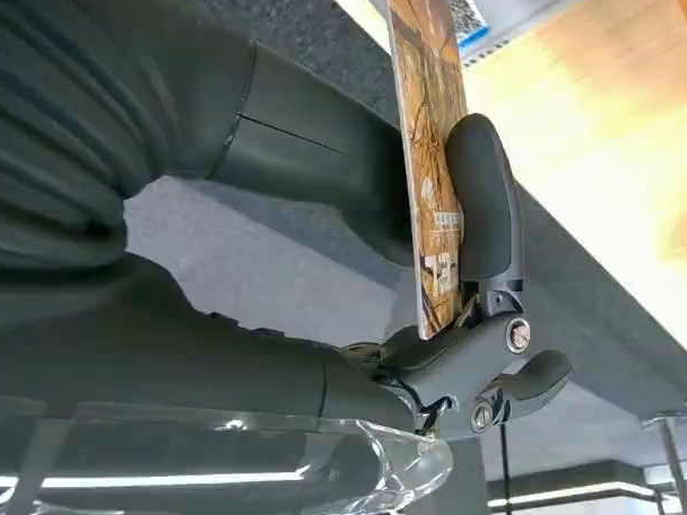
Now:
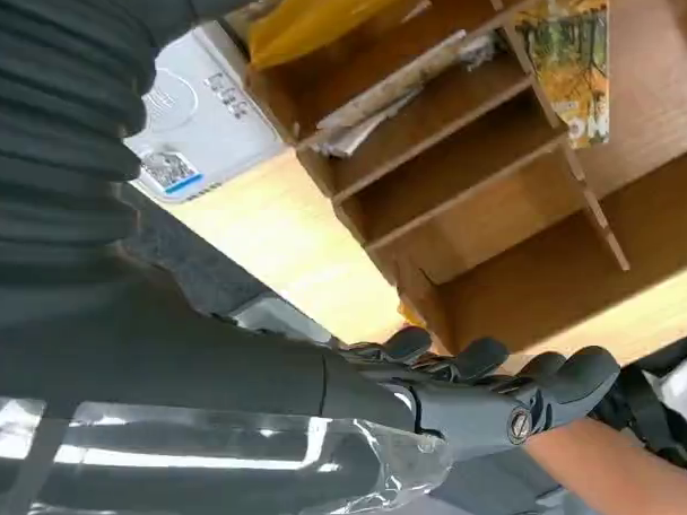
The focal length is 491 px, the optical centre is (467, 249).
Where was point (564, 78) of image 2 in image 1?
out of view
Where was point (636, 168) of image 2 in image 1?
out of view
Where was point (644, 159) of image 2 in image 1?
out of view
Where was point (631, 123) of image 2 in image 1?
out of view
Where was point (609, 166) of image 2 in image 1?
out of view
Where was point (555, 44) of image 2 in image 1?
out of view
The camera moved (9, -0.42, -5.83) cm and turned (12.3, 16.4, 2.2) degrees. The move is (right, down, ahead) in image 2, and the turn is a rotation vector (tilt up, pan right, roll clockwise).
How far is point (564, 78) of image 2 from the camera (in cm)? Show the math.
In image 1: out of view, so can't triangulate
Depth by eye: about 24.5 cm
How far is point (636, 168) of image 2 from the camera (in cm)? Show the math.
In image 1: out of view, so can't triangulate
Depth by eye: about 26.9 cm
